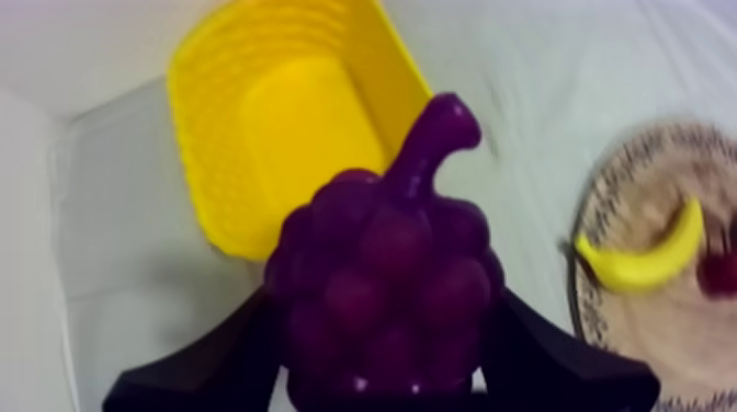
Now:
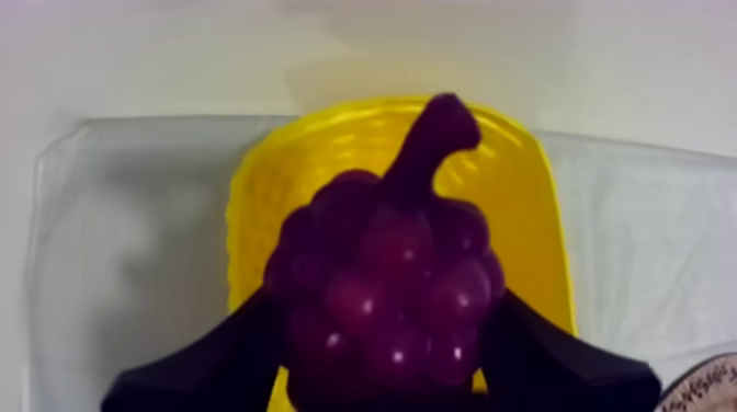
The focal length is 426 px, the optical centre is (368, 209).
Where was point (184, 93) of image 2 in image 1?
[147, 60]
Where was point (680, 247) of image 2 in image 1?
[570, 46]
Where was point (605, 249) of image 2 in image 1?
[493, 62]
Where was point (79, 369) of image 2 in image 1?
[106, 289]
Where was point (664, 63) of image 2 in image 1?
out of view
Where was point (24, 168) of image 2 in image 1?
[43, 160]
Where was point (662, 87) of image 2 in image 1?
out of view
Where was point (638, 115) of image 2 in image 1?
out of view
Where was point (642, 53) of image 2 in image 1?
out of view
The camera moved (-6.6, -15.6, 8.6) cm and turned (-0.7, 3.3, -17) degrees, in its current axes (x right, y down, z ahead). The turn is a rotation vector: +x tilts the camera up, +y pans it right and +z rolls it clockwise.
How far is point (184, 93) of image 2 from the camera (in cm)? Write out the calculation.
Same point in image 1: (147, 60)
Lens distortion: too large to triangulate
Depth by eye ≈ 33.2 cm
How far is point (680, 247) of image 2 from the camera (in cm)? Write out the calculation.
Same point in image 1: (570, 46)
Lens distortion: too large to triangulate
Depth by eye ≈ 34.1 cm
